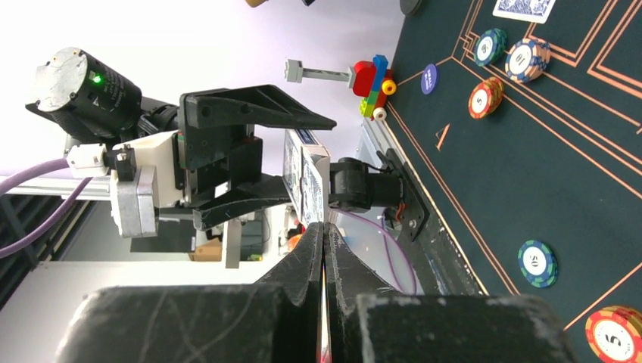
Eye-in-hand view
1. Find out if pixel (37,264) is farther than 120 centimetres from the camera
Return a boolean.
True
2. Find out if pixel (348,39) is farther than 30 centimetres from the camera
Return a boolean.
True
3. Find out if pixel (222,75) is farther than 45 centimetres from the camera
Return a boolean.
True
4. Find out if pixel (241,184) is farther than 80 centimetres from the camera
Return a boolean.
False
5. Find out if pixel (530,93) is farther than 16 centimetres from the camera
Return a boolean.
True
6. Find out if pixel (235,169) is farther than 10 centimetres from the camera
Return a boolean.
True
